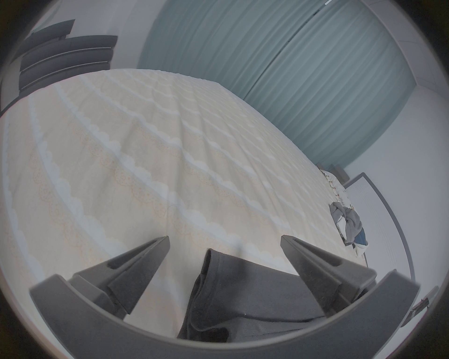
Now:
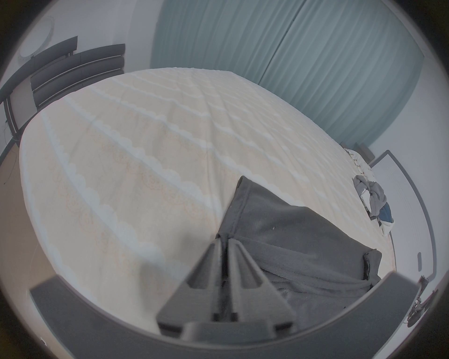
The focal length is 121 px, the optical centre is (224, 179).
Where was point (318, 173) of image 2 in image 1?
[299, 210]
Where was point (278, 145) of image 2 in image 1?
[259, 182]
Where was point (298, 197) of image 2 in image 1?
[278, 251]
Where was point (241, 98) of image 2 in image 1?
[224, 116]
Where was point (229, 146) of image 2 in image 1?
[200, 192]
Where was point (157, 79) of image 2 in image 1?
[131, 83]
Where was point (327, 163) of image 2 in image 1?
[307, 193]
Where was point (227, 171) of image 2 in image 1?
[194, 236]
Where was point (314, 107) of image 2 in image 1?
[295, 128]
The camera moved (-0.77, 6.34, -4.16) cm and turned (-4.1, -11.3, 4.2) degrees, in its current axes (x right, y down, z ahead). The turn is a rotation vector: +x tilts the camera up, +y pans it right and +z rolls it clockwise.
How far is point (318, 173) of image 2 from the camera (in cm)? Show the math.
In image 1: (299, 210)
Lens distortion: too large to triangulate
Depth by eye ≈ 28.2 cm
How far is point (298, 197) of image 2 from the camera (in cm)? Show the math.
In image 1: (278, 251)
Lens distortion: too large to triangulate
Depth by eye ≈ 19.4 cm
